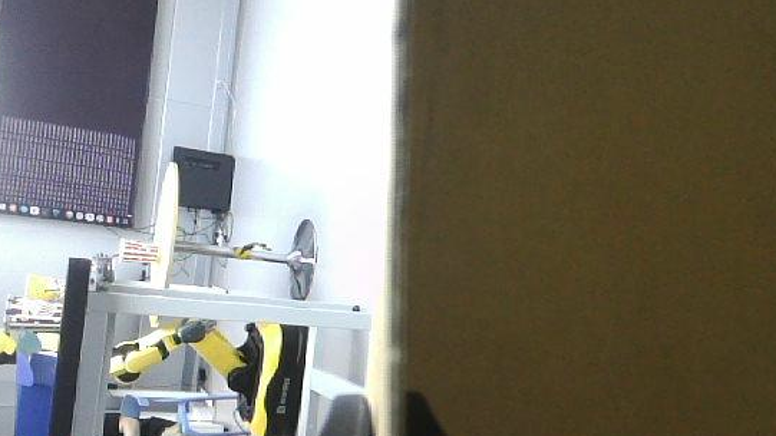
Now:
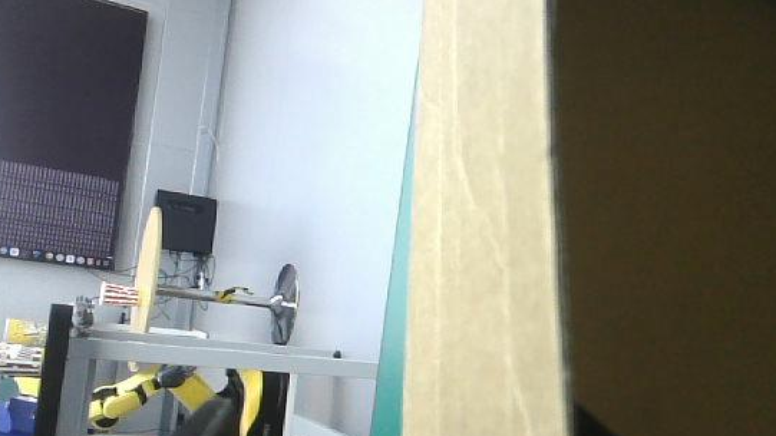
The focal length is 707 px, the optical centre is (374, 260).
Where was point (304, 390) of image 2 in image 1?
[323, 344]
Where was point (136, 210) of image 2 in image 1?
[154, 167]
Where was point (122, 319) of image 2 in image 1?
[143, 276]
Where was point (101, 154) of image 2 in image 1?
[117, 110]
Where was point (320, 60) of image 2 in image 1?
[336, 11]
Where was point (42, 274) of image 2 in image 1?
[63, 233]
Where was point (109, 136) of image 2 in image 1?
[125, 93]
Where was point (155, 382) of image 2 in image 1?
[176, 337]
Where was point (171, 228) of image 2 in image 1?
[189, 185]
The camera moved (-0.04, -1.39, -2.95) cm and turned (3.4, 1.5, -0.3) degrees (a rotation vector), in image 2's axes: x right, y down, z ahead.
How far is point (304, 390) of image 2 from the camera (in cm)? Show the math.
In image 1: (323, 344)
Lens distortion: small
With the camera's turn undone = (323, 344) rotated by (-3.4, -1.5, 0.3) degrees = (303, 387)
Shift in y = 387 - 390 = -3 px, too small to triangulate
Estimated depth: about 350.4 cm
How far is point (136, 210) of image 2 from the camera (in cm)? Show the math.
In image 1: (154, 167)
Lens distortion: small
With the camera's turn undone = (154, 167) rotated by (-3.4, -1.5, 0.3) degrees = (135, 208)
Shift in y = 208 - 210 = -2 px, too small to triangulate
Estimated depth: about 535.9 cm
